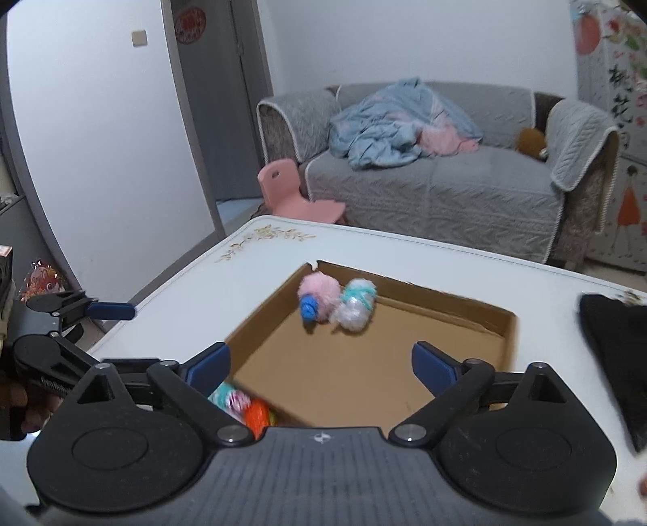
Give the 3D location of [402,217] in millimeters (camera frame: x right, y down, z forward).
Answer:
(350, -252, 1249)

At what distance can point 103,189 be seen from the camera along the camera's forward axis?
40.75 inches

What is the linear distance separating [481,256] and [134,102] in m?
1.50

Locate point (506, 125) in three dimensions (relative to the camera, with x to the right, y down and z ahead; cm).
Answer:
(97.8, -79.2, 121.6)

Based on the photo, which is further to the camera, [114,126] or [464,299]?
[114,126]

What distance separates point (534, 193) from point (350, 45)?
1407 millimetres

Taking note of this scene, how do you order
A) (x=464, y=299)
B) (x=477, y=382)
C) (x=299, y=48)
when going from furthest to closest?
(x=299, y=48) > (x=464, y=299) > (x=477, y=382)

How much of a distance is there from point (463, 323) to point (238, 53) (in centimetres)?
223.5

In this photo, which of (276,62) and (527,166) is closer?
(527,166)

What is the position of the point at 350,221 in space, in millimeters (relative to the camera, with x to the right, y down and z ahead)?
(137, -254, 1386)

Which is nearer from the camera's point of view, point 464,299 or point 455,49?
point 464,299

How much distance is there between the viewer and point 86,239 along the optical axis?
1011 millimetres

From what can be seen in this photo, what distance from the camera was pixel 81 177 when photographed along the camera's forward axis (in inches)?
36.46

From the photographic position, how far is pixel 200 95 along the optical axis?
1.86 meters

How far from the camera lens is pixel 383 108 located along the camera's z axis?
132.2 cm

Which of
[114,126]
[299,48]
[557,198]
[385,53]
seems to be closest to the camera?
[557,198]

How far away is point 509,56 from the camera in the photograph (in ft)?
3.50

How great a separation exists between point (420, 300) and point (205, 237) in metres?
1.50

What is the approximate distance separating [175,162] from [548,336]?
5.319ft

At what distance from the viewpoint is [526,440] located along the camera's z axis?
45 mm

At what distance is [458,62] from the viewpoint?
124.3 cm

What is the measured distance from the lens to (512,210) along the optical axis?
973mm

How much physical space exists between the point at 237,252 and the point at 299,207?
77.0 cm
